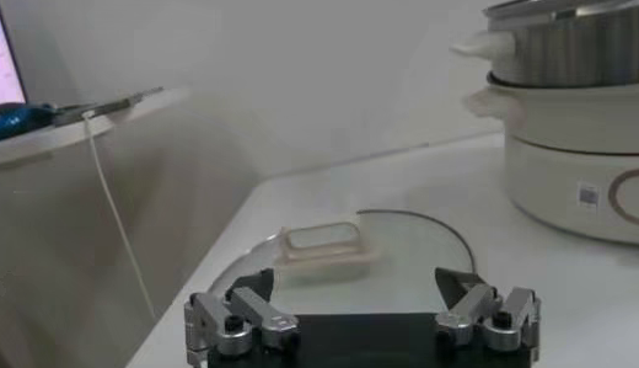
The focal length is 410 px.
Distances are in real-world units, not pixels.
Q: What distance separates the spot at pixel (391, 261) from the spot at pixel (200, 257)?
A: ~59.0 cm
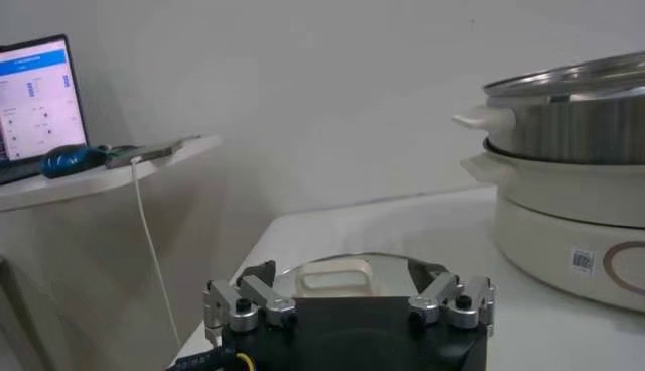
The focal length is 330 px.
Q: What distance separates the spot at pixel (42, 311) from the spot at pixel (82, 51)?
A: ~78.5 cm
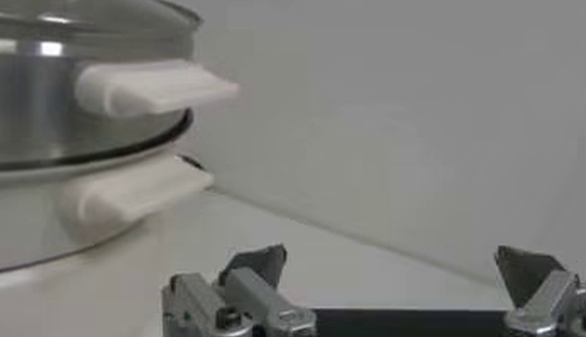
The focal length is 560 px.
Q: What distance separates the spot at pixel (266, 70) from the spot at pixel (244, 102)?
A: ~4.7 cm
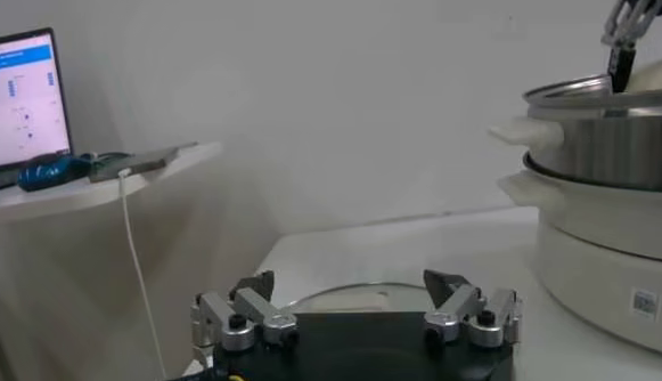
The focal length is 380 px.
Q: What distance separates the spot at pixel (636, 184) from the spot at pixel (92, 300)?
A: ~106.5 cm
